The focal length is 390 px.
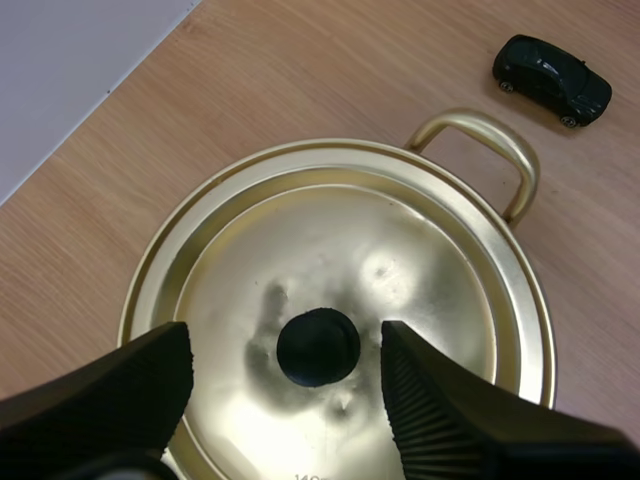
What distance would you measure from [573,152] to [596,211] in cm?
3.8

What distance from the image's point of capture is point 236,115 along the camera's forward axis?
10.15 inches

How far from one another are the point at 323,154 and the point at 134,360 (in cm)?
10.5

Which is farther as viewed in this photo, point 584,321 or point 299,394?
point 584,321

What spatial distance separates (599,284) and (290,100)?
21.4 centimetres

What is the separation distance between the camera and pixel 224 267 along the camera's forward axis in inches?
6.20

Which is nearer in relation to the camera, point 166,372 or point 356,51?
point 166,372

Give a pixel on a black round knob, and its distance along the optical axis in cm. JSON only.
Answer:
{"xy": [319, 345], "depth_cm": 13.1}

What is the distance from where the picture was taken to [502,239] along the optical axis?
0.499ft

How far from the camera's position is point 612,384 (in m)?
0.205

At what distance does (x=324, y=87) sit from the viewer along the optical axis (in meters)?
0.256

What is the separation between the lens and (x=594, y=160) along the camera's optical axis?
0.751 feet

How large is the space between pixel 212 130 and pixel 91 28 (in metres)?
0.122

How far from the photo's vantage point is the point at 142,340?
0.096 m

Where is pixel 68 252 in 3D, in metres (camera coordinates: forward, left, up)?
(0.250, 0.166, -0.012)

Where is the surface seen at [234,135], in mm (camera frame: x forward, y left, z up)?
(255, 59, 65)

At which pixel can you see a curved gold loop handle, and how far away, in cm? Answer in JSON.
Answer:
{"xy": [480, 135], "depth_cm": 14.5}

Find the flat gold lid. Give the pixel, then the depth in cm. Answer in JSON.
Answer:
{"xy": [400, 271], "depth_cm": 15.5}

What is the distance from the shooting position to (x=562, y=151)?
232 millimetres

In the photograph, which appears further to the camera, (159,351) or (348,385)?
(348,385)
